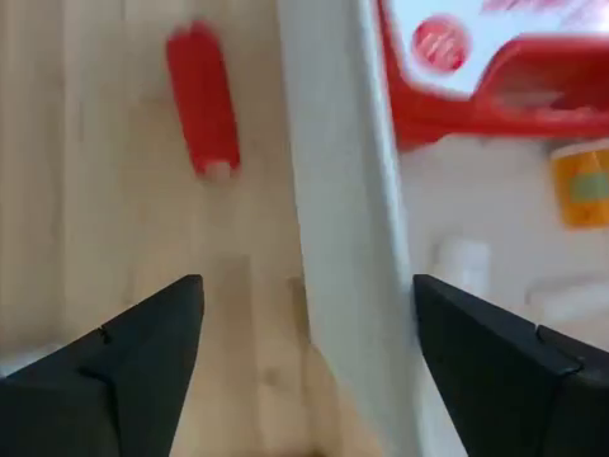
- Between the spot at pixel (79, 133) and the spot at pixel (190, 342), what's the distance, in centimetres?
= 27.2
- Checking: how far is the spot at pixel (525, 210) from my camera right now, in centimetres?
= 35.1
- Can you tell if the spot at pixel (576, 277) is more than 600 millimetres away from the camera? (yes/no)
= No
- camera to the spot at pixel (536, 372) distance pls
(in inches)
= 2.6
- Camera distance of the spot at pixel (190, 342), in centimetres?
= 9.3
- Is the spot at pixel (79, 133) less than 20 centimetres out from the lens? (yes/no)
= No
